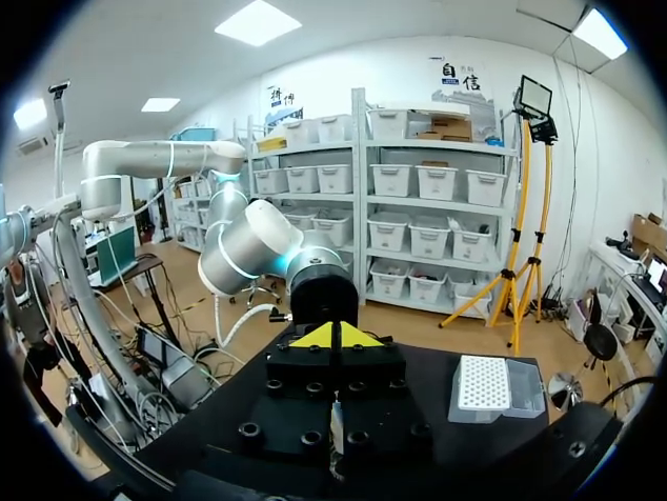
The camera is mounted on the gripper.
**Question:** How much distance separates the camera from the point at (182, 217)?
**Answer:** about 130 in

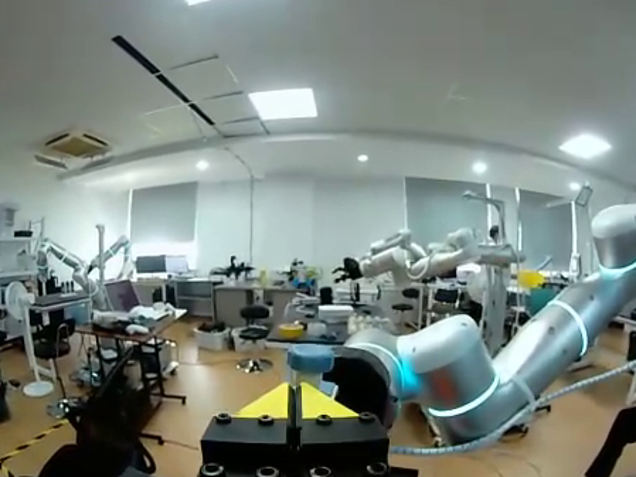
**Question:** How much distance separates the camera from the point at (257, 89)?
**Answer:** about 96 in

